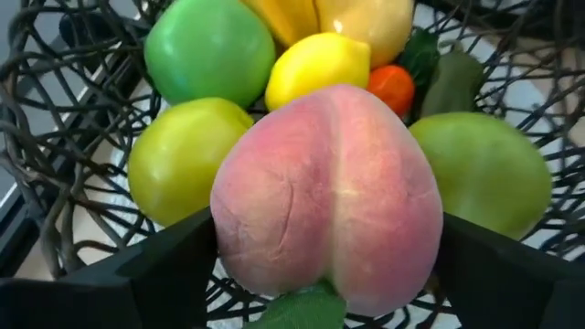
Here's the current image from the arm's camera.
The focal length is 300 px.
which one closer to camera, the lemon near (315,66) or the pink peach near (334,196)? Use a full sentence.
Of the pink peach near (334,196) and the lemon near (315,66), the one nearer the lens is the pink peach.

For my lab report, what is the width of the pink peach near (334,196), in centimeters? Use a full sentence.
Width-wise, the pink peach near (334,196) comes in at 6.8 centimeters.

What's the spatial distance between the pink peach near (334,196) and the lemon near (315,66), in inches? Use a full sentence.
distance from the pink peach near (334,196) to the lemon near (315,66) is roughly 4.1 inches

